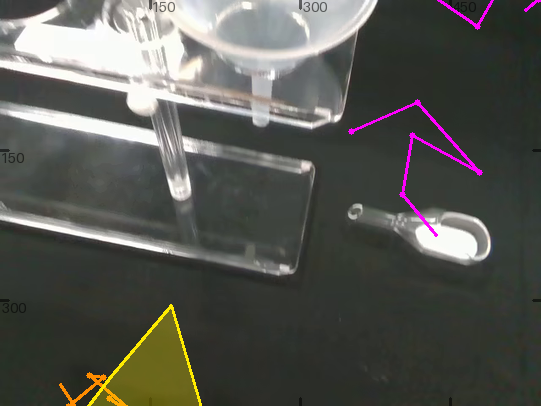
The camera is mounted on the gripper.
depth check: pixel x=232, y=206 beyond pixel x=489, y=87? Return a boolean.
false
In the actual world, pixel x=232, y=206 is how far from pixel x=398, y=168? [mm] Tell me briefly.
About 141 millimetres, straight-line.
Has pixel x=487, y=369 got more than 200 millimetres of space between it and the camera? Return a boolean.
true
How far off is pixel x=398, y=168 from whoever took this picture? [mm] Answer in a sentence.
I'd say 424 millimetres.
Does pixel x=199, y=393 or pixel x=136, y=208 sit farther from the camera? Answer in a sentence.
Pixel x=136, y=208 is further away.
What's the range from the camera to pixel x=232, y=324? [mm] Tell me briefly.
359 millimetres.
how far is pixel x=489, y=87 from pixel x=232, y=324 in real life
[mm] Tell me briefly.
Close to 311 millimetres.
